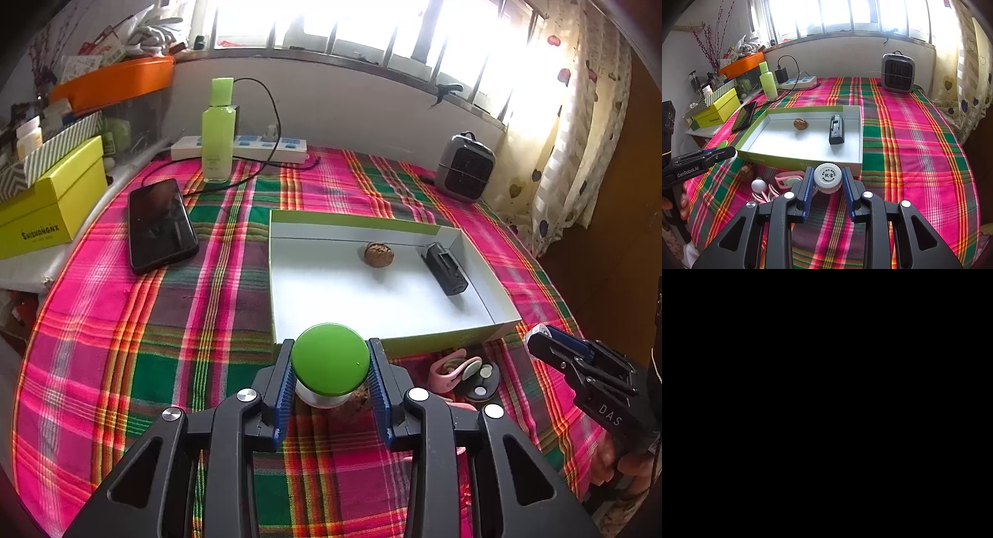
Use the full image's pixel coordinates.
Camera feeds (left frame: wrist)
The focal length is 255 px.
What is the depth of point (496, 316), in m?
0.241
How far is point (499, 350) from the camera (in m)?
0.218
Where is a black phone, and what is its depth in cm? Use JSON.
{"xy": [160, 224], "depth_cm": 22.6}
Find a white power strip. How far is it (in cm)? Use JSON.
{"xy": [248, 147], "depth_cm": 37.7}
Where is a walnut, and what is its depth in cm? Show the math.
Pixel: (379, 255)
Edge pixels: (364, 252), (393, 258)
Apparent size = √((393 − 364)² + (258 − 252)²) = 30 px
True size ≈ 3.1 cm
Depth = focal length × true size / apparent size = 255 × 3.1 / 30 = 26.4 cm
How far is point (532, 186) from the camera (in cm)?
57.8
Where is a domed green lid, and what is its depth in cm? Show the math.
Pixel: (330, 358)
Edge pixels: (291, 360), (369, 360)
Apparent size = 369 − 291 = 78 px
True size ≈ 3.2 cm
Depth = focal length × true size / apparent size = 255 × 3.2 / 78 = 10.5 cm
